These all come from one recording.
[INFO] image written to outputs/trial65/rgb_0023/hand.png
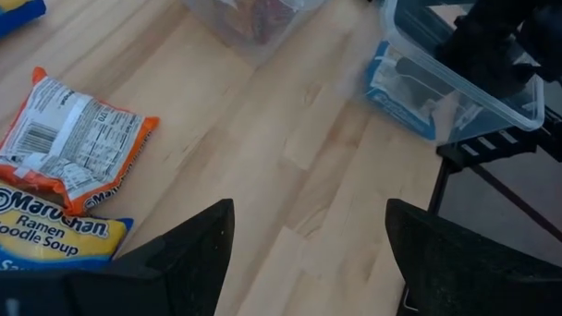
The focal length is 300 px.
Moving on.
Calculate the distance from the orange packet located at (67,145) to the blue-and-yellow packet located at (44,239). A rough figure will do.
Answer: 3 inches.
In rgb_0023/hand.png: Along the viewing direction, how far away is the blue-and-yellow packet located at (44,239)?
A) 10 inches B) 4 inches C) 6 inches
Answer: A
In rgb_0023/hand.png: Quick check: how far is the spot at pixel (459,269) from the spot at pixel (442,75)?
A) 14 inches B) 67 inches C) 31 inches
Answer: A
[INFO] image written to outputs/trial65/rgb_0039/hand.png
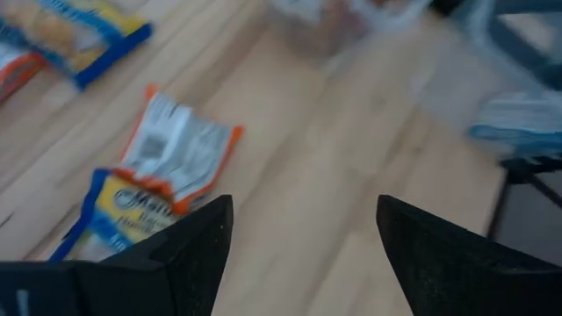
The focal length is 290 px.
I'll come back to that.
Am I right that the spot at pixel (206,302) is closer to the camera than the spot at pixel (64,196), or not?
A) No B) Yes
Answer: B
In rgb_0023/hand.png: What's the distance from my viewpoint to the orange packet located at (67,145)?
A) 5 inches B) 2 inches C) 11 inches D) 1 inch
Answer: C
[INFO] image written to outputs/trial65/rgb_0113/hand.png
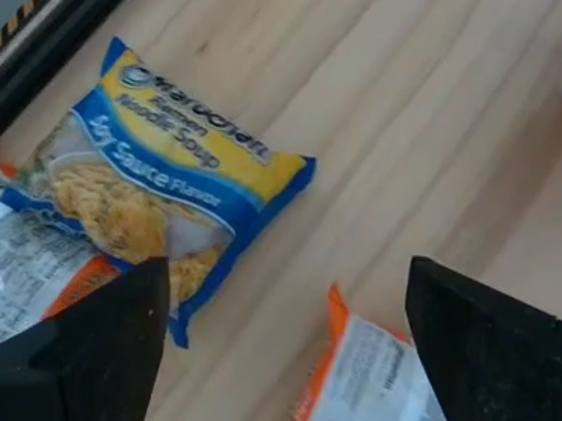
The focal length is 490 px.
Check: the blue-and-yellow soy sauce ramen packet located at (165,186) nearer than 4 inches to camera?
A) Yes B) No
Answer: B
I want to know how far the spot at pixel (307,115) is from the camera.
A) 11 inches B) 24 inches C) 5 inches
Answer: A
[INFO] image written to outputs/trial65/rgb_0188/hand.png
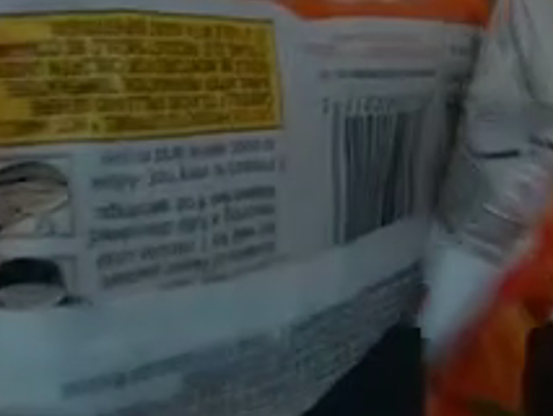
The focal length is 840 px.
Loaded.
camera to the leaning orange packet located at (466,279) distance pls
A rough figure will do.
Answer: 5 inches.
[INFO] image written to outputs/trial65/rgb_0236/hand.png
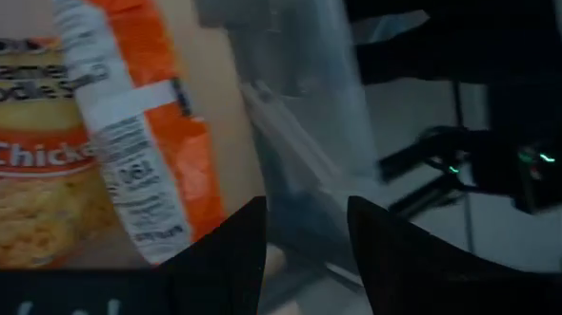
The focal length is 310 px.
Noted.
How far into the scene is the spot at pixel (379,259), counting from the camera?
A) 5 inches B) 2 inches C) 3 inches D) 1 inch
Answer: C
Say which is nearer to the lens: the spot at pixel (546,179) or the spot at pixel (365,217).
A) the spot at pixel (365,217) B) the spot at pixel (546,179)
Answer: A
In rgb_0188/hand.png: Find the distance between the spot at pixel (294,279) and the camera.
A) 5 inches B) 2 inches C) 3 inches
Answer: A
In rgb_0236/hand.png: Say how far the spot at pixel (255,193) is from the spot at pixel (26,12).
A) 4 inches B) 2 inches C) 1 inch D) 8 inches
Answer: D
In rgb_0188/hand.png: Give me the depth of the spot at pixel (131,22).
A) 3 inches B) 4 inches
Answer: B
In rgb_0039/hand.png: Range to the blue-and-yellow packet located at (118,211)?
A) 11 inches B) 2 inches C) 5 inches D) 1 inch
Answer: A
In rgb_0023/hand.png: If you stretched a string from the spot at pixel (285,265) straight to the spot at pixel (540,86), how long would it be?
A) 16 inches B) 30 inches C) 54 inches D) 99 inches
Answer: A
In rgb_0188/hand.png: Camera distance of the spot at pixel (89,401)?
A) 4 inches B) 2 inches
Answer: A
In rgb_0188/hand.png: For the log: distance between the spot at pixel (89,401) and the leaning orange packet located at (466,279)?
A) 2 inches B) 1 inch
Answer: A
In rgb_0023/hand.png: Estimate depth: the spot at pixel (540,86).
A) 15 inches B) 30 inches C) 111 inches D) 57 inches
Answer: A
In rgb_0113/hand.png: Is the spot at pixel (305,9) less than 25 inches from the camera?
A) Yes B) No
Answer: A
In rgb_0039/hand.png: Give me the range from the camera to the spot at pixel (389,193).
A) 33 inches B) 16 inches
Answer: B
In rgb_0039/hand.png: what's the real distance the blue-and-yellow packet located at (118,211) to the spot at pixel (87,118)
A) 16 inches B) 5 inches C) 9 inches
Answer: B
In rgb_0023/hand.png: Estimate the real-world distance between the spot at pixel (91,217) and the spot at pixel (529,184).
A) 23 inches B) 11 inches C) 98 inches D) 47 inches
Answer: C
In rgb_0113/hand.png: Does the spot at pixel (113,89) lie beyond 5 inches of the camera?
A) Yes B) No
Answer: A
